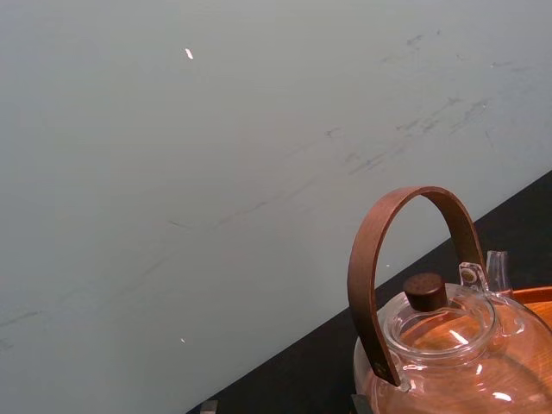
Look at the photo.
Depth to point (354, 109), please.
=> roughly 410 mm
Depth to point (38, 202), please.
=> roughly 351 mm
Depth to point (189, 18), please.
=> roughly 347 mm
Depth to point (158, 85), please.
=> roughly 354 mm
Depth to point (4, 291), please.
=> roughly 359 mm
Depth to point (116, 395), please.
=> roughly 407 mm
